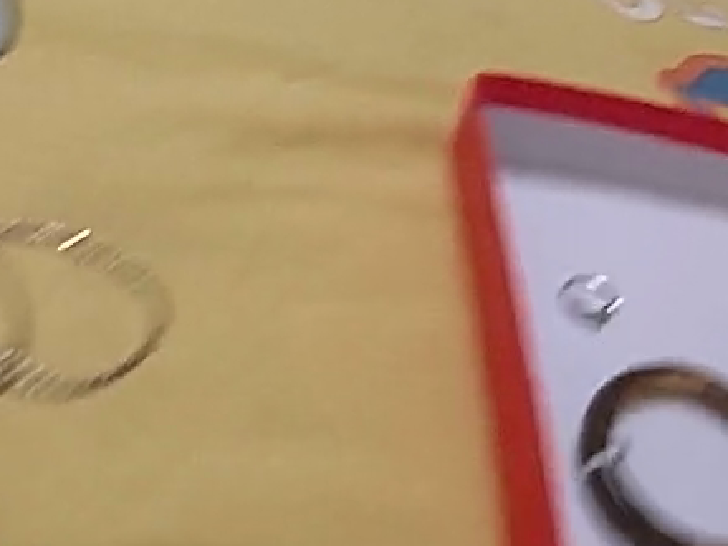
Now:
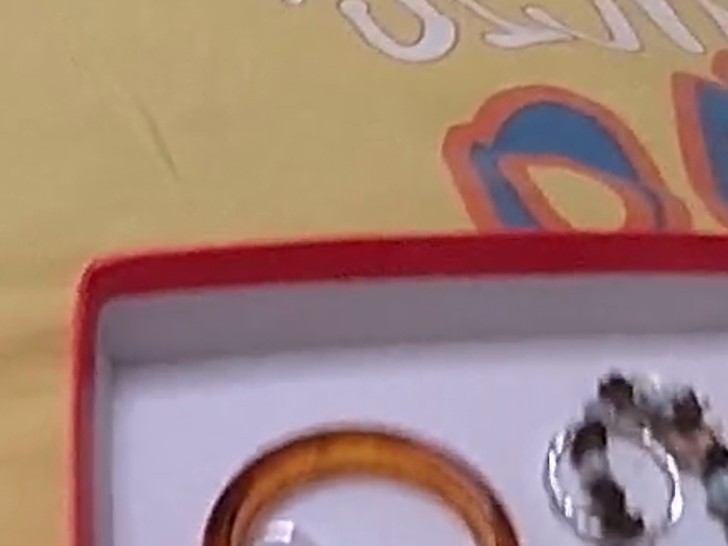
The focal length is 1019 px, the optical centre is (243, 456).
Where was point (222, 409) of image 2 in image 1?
[539, 201]
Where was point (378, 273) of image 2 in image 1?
[653, 133]
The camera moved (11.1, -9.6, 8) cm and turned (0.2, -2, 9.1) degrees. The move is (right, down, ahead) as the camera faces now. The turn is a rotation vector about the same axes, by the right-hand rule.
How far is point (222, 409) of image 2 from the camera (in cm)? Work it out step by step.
Same point in image 1: (539, 201)
Lens distortion: too large to triangulate
Depth by eye ≈ 27.1 cm
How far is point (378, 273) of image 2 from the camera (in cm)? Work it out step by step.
Same point in image 1: (653, 133)
Lens distortion: too large to triangulate
Depth by eye ≈ 26.4 cm
